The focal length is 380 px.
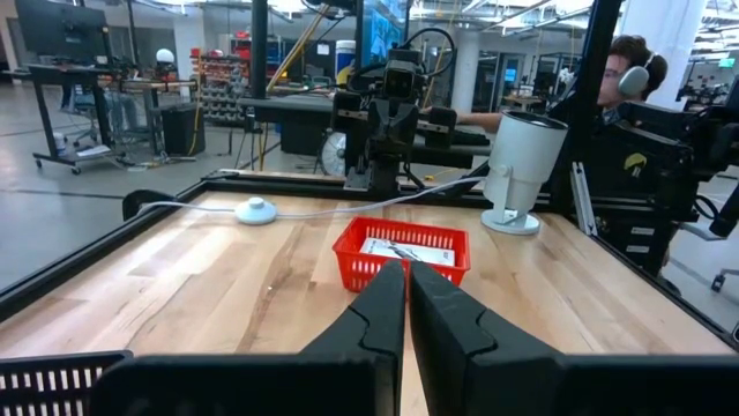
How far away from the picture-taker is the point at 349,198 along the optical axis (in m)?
0.78

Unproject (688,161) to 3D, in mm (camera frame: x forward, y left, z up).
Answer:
(691, -591, 93)

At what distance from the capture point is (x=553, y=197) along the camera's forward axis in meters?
0.76

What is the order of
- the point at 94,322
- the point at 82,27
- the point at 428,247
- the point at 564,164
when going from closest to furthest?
the point at 94,322
the point at 428,247
the point at 564,164
the point at 82,27

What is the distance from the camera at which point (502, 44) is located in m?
3.71

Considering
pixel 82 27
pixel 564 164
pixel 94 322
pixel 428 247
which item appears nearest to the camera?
pixel 94 322

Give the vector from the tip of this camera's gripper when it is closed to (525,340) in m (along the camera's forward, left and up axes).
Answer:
(-0.047, -0.016, -0.003)

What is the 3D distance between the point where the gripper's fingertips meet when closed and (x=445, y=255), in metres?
0.41

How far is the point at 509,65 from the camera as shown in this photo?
3.75 meters

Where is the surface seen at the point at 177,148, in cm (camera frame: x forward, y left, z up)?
(342.4, 180.1, 57.6)

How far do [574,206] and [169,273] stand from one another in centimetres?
72.3

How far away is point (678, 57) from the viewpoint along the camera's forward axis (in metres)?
2.79

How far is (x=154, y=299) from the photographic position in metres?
0.43

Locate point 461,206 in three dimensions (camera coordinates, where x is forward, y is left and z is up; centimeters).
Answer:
(77.5, -18.3, 1.0)

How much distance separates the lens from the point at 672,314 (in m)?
0.46

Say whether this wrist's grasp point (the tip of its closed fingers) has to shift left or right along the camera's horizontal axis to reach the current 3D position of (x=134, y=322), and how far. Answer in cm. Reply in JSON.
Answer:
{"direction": "left", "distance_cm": 26.0}

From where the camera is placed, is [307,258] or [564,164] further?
[564,164]

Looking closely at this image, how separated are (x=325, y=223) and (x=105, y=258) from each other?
32.1cm

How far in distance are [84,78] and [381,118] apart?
3.31m

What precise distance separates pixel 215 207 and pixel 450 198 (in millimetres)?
462

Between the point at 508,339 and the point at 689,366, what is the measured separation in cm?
2.9

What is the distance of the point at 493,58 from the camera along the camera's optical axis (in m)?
3.75

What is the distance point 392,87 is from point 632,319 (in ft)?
1.44

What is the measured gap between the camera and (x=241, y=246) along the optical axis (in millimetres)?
557

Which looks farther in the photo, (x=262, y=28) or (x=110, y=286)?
(x=262, y=28)

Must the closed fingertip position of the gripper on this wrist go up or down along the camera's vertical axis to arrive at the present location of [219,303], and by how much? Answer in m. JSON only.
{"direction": "down", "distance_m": 0.087}
